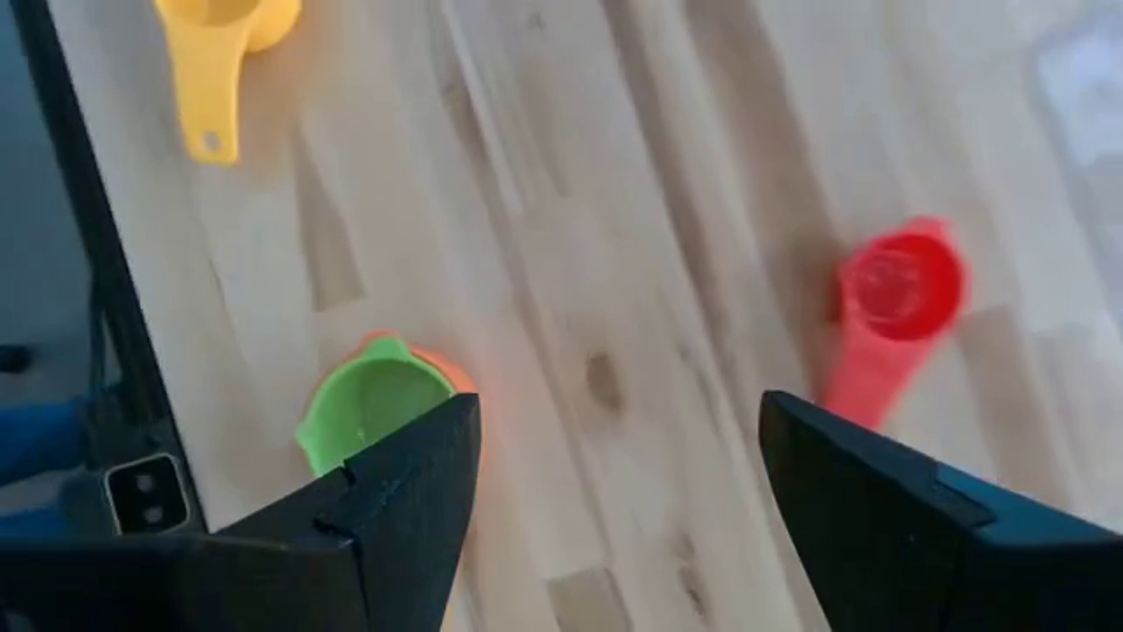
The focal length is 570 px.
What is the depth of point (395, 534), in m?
0.068
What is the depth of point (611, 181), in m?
0.329
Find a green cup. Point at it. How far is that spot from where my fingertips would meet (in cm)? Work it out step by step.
Where the fingertips would meet: pixel (627, 414), depth ≈ 10.9 cm
Green cup: pixel (383, 387), depth ≈ 30.5 cm
Forward = object depth − fingertip depth = 30.5 − 10.9 = 19.6 cm
Right of the fingertips ≈ -11.2 cm
Down from the fingertips ≈ 1.9 cm
Distance = √(forward² + right² + down²) = √(19.6² + (-11.2)² + 1.9²) = 22.7 cm
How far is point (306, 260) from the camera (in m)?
0.335
